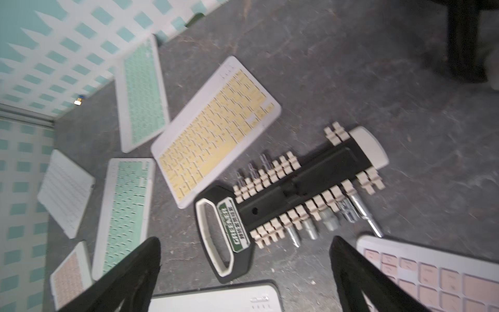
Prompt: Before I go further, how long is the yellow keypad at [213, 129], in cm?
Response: approx. 25cm

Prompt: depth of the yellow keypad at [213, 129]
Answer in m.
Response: approx. 0.32m

